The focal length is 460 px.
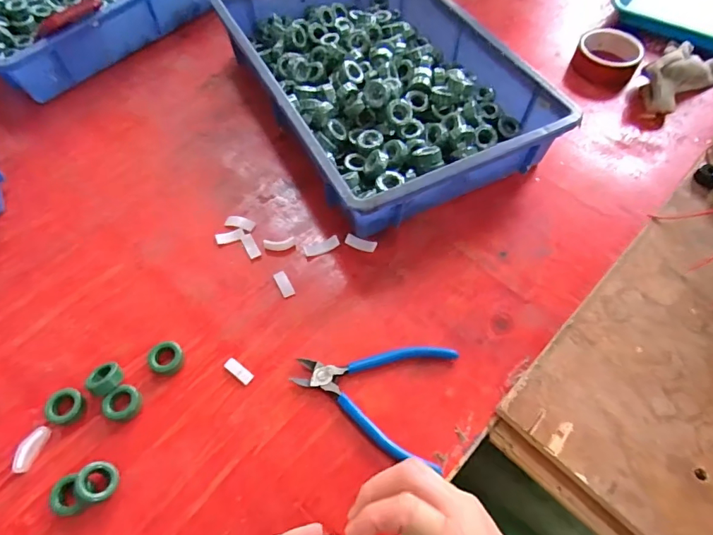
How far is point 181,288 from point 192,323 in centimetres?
4.5

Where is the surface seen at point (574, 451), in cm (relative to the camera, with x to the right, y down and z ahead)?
(18.4, 15.5, 38.6)

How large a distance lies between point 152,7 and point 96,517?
0.646 m

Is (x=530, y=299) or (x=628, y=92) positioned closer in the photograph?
(x=530, y=299)

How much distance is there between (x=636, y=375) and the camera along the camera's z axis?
420 mm

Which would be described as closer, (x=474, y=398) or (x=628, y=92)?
(x=474, y=398)

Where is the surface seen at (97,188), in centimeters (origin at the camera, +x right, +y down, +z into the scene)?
(-30.1, -9.2, 53.1)

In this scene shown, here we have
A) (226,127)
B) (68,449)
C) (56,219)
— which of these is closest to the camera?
(68,449)

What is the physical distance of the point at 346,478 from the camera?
15.10 inches

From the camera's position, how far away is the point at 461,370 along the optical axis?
1.406 feet

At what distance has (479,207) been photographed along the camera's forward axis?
0.521 meters

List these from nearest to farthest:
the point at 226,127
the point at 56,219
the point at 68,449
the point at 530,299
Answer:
the point at 68,449, the point at 530,299, the point at 56,219, the point at 226,127

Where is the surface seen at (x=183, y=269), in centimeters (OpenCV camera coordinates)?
(-18.5, 0.2, 48.7)

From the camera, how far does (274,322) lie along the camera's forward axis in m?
0.455

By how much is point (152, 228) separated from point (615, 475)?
50.7 cm

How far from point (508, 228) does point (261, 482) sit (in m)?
0.355

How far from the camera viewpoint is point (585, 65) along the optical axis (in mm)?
666

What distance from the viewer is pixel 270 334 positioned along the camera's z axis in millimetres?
447

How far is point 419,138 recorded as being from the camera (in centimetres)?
53.8

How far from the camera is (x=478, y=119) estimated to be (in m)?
0.561

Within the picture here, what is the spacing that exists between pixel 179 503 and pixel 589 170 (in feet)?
1.822

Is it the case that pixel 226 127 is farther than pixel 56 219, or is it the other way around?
pixel 226 127

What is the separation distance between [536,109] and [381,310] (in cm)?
31.1
